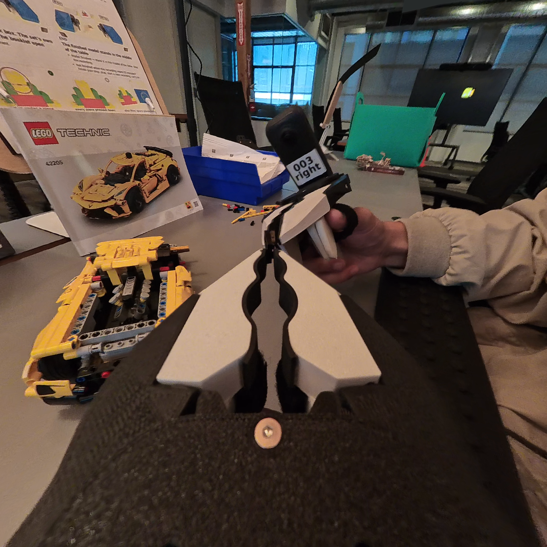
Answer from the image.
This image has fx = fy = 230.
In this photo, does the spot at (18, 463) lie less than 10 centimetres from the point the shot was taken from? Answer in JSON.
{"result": false}
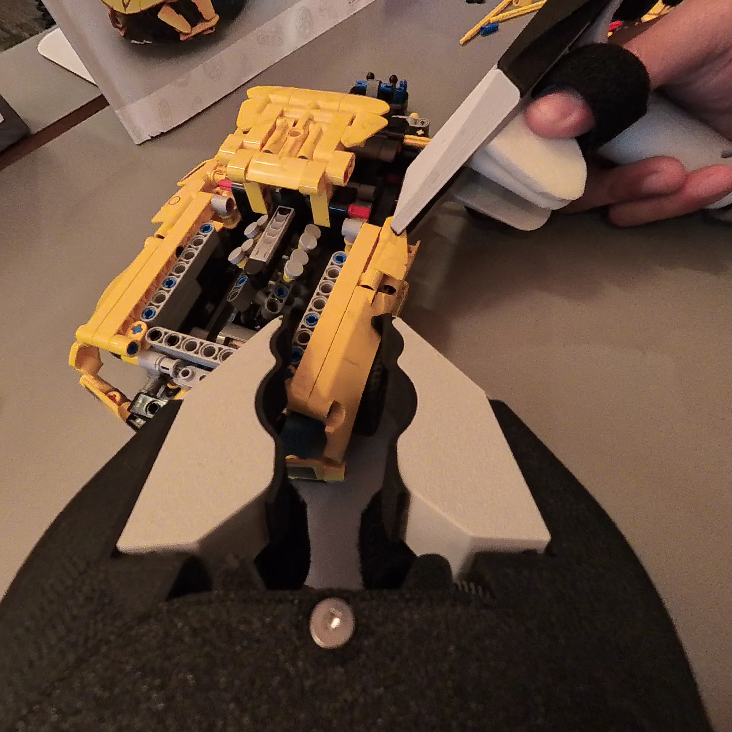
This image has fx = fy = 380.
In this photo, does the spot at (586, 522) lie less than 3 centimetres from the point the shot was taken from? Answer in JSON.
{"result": false}
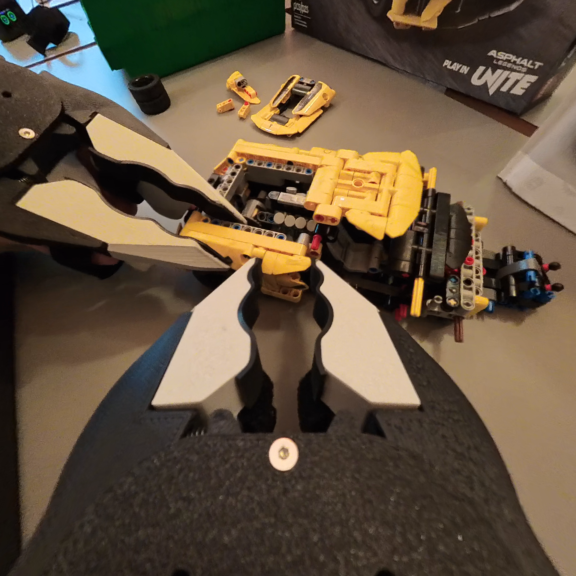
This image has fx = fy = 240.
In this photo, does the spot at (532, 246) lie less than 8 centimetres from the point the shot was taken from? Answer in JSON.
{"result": false}
